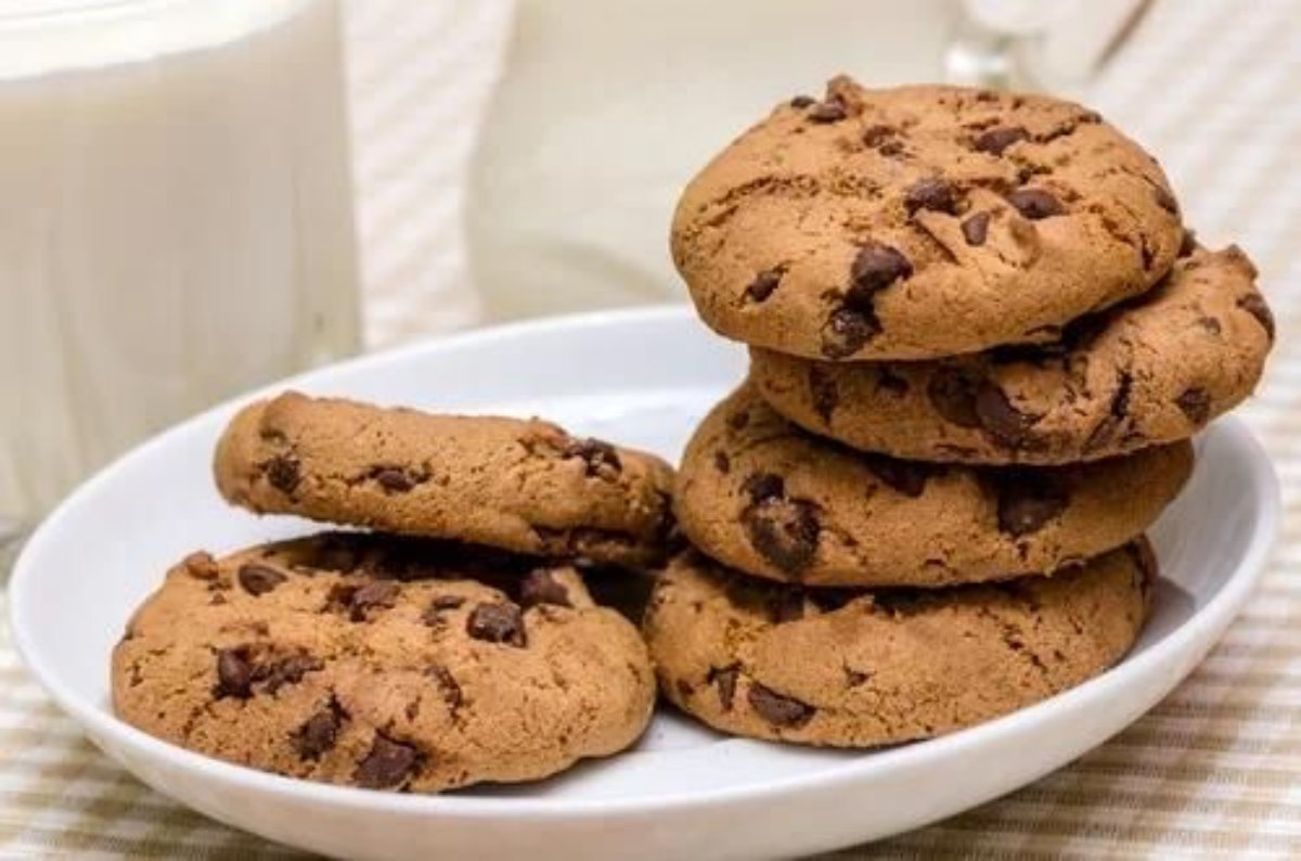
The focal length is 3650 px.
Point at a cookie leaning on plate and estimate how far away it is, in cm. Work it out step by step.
Pixel: (382, 663)
Endpoints: (116, 651), (651, 678)
Apparent size = sqrt((651 - 116)^2 + (678 - 651)^2) = 536 px
True size: about 6.3 cm
Distance from the camera = focal length * true size / apparent size = 3650 * 6.3 / 536 = 42.9 cm
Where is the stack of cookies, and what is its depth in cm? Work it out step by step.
Pixel: (936, 411)
Endpoints: (806, 739), (1055, 104)
Apparent size = sqrt((1055 - 806)^2 + (739 - 104)^2) = 682 px
True size: about 8.2 cm
Distance from the camera = focal length * true size / apparent size = 3650 * 8.2 / 682 = 43.9 cm
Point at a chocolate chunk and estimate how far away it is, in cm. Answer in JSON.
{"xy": [783, 530], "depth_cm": 43.9}
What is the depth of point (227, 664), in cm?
42.6
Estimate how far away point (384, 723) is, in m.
0.417
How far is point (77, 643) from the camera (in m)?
0.460
